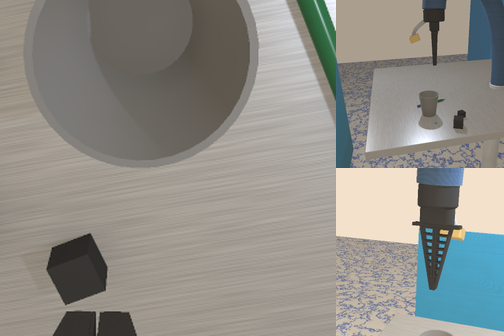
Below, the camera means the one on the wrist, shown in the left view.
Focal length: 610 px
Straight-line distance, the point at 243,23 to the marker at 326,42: 9 centimeters.
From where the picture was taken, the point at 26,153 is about 31 centimeters away.
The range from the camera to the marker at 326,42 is 28 centimeters.
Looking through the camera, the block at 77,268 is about 31 centimeters away.
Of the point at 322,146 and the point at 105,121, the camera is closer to the point at 105,121.
